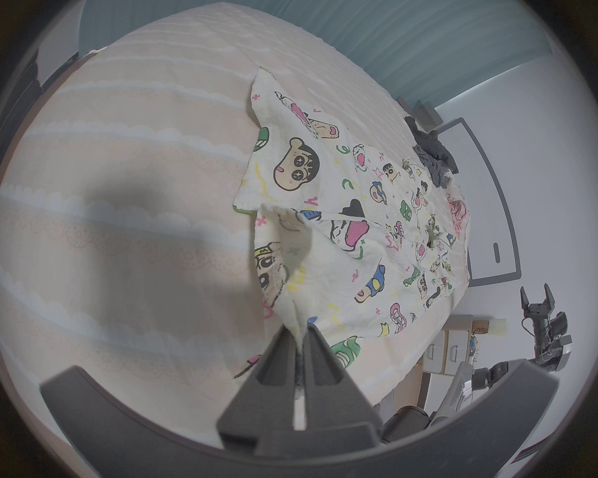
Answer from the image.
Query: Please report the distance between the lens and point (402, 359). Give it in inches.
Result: 7.7 inches.
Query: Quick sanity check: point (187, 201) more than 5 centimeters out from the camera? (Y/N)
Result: Y.
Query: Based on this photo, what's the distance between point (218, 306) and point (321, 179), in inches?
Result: 5.2 inches.
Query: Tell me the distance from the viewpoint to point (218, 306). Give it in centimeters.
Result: 9.6 centimeters.
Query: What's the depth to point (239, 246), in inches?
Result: 4.5 inches.
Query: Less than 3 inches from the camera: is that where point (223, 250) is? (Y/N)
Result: N.
